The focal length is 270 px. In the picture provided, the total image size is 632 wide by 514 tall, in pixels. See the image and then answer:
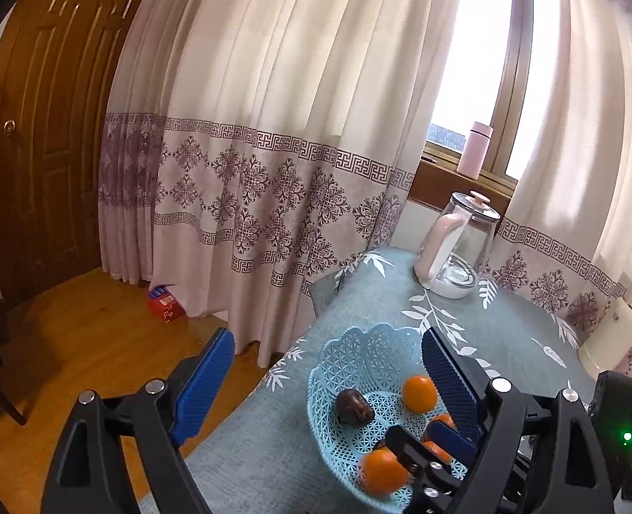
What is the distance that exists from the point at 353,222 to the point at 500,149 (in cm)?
52.9

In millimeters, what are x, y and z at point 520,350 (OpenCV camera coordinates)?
(375, 173, 369)

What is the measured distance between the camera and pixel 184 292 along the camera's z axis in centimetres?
114.4

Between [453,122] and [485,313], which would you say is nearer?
[485,313]

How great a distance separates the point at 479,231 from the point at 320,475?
0.48 m

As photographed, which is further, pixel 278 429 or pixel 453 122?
pixel 453 122

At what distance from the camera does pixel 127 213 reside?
1046 mm

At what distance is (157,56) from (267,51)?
62.1 centimetres

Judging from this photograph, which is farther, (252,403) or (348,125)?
(348,125)

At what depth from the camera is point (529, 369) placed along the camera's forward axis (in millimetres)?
328

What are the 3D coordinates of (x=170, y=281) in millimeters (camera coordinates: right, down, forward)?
(-709, 117, 1174)

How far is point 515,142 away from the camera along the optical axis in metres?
0.60

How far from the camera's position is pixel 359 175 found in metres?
0.66

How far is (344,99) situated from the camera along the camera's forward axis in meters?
0.62

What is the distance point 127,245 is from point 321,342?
4.122ft

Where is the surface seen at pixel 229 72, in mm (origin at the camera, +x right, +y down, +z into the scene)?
(-292, -606, 701)

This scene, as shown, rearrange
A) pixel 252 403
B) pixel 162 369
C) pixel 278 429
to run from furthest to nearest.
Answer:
1. pixel 162 369
2. pixel 252 403
3. pixel 278 429

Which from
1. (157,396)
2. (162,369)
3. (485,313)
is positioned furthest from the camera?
(162,369)

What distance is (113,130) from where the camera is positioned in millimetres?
866

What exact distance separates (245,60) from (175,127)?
37.8 centimetres

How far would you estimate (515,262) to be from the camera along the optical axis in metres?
0.58

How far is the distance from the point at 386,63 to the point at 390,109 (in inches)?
5.16

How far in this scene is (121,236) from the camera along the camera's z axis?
3.599ft
